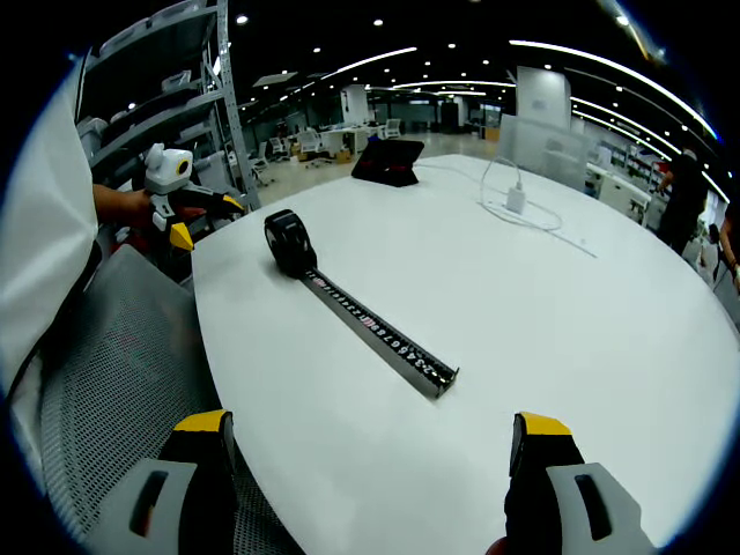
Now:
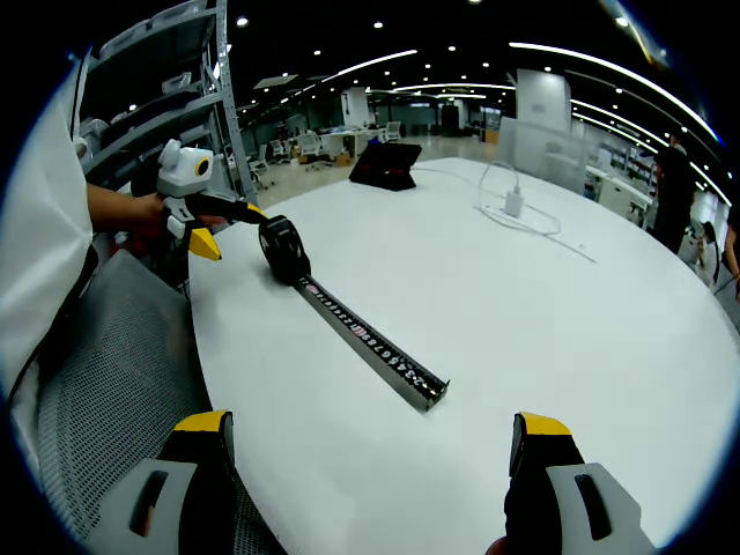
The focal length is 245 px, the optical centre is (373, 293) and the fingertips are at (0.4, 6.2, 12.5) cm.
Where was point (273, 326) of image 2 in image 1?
[280, 318]
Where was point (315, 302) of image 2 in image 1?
[322, 294]
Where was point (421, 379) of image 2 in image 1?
[431, 368]
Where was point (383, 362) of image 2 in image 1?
[393, 351]
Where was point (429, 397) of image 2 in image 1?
[439, 384]
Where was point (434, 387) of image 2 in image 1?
[444, 375]
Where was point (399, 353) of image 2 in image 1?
[408, 342]
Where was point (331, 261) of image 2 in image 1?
[337, 255]
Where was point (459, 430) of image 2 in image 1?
[468, 418]
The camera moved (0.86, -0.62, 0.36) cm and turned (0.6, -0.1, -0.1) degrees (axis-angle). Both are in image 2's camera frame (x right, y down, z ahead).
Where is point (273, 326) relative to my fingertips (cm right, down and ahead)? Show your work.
Match in image 1: (280, 318)
Lens distortion: small
With the camera's turn undone = (280, 318) rotated by (-0.6, 0.1, 0.1) degrees = (280, 320)
Parallax in x = 280 - 273 = 7 px, too small to triangulate
Estimated depth: about 26.4 cm
Right of the camera: about -11.6 cm
Down from the camera: about 3.8 cm
From the fingertips = (right, down, depth) - fingertips = (-11.6, 3.8, 26.4) - (0.4, 6.2, 12.5) = (-12.0, -2.4, 13.9) cm
Between the fingers? no
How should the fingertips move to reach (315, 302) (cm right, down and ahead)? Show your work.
Match in image 1: (322, 294)
Lens distortion: small
With the camera's turn undone = (322, 294) rotated by (-0.6, 0.1, 0.1) degrees = (322, 296)
Parallax in x = 322 - 315 = 7 px, too small to triangulate
Estimated depth: about 28.1 cm
Right of the camera: about -6.9 cm
Down from the camera: about 1.0 cm
From the fingertips = (right, down, depth) - fingertips = (-6.9, 1.0, 28.1) - (0.4, 6.2, 12.5) = (-7.3, -5.2, 15.6) cm
Between the fingers? no
